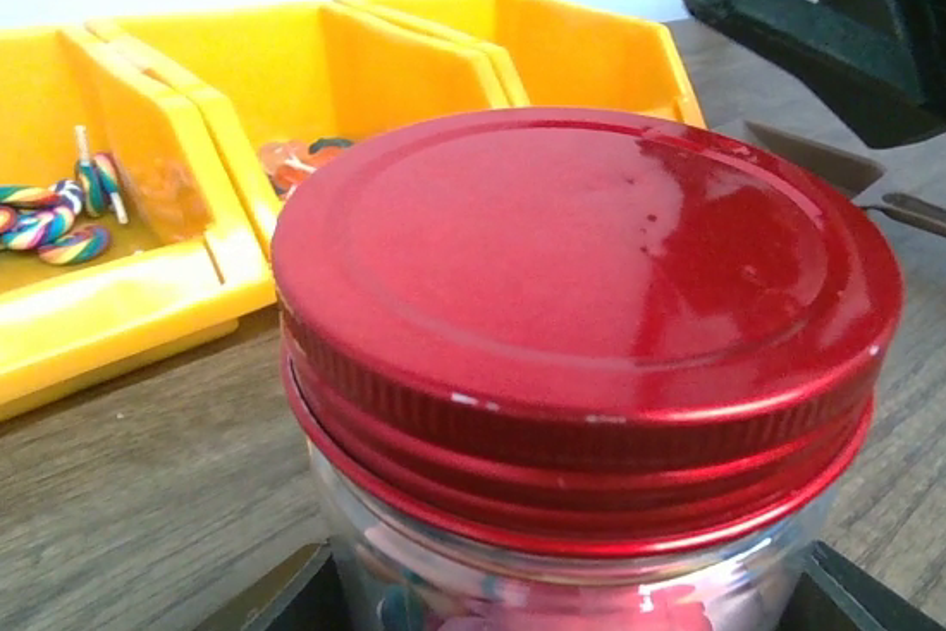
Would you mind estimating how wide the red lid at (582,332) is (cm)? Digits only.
4.9
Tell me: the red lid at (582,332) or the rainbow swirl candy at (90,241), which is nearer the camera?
red lid
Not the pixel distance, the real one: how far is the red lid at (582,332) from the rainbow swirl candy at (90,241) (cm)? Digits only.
30.1
